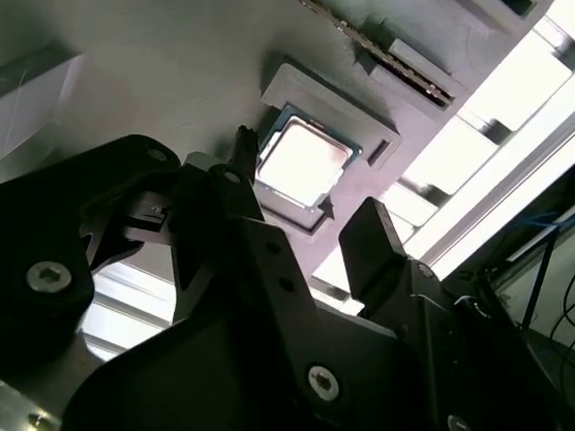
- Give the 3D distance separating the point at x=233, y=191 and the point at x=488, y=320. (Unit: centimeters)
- Best guess: 7.7cm.
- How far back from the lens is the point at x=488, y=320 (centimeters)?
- Approximately 11.2cm.
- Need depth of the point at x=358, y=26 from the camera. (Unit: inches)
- Maybe 6.0in.
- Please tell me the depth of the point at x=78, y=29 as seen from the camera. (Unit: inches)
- The point at x=78, y=29 sits about 6.0in away.
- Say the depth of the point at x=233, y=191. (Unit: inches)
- 4.3in.
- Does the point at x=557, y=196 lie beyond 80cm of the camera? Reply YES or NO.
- YES.
